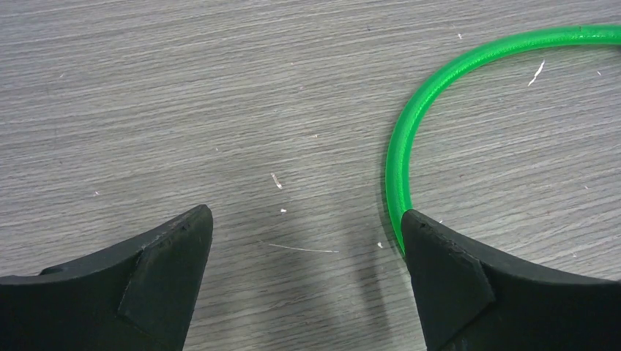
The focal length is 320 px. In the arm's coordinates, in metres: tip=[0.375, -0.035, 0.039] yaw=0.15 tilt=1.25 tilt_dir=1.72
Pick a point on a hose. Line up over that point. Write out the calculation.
Hose: at (598, 34)
Spot straight below the gripper: (305, 226)
Offset right in the image ≈ 0.192 m
Offset up in the image ≈ 0.125 m
Image right, in the arm's axes = (cos(yaw), sin(yaw)) = (cos(0.15), sin(0.15)) = (0.989, 0.149)
Image up, in the arm's axes = (-sin(yaw), cos(yaw)) = (-0.149, 0.989)
Move = offset right * image right + offset up * image up = 0.192 * (0.989, 0.149) + 0.125 * (-0.149, 0.989) = (0.171, 0.152) m
Goal = tip + move = (0.375, -0.035) + (0.171, 0.152) = (0.546, 0.117) m
Length of the move = sqrt(0.171^2 + 0.152^2) = 0.229 m
Lined up before the move (within 0.02 m)? 0.229 >= 0.02, so no
